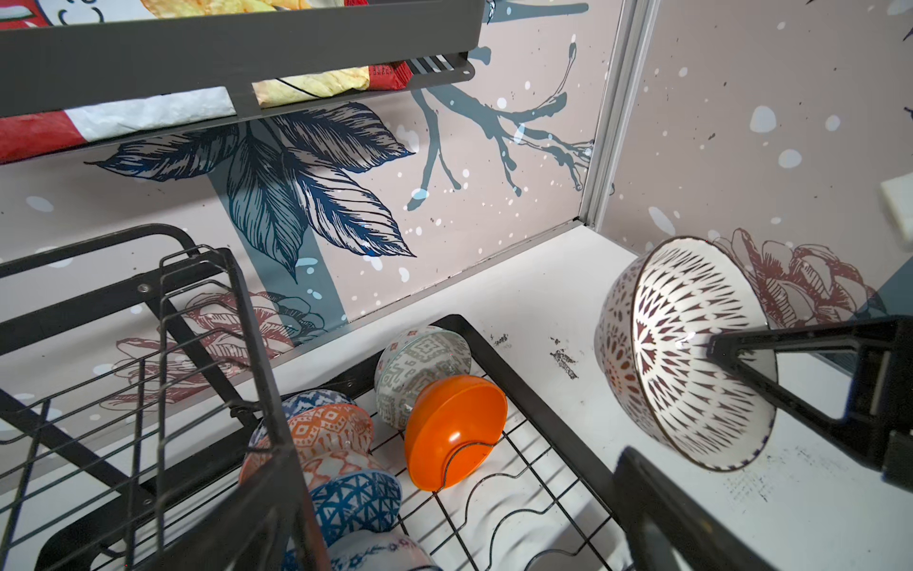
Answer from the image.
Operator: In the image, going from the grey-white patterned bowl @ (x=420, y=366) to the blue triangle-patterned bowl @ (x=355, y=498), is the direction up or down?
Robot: down
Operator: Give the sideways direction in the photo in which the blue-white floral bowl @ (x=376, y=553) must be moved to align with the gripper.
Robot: right
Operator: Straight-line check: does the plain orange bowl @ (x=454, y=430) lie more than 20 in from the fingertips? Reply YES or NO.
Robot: NO
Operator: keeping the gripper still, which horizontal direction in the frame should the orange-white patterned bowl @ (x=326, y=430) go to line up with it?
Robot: right
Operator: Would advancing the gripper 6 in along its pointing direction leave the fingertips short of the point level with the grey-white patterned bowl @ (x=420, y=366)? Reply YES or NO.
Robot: YES
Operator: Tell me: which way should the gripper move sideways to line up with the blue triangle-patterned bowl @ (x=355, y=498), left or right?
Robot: left
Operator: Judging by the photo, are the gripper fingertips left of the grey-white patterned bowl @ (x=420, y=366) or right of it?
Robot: right
